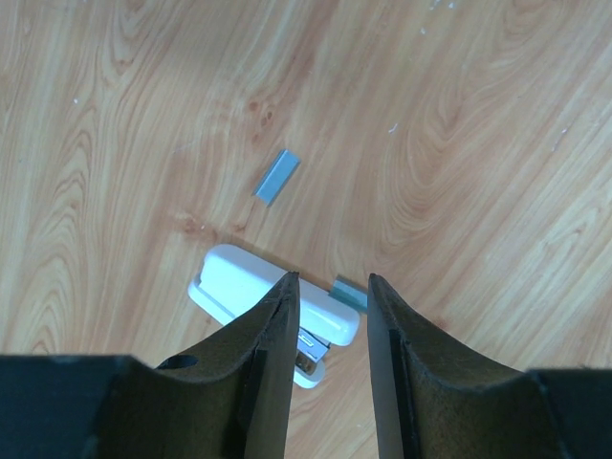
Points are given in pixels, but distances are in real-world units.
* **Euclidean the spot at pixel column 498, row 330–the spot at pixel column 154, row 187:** 24.2 centimeters
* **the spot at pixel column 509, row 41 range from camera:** 20.6 centimeters
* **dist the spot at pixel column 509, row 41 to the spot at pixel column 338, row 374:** 22.8 centimeters
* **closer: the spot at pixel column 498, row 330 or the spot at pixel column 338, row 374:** the spot at pixel column 498, row 330
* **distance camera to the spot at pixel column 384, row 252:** 25.3 centimeters
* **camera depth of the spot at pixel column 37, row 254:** 33.3 centimeters
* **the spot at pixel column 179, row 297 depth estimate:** 30.5 centimeters
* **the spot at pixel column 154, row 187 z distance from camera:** 28.8 centimeters
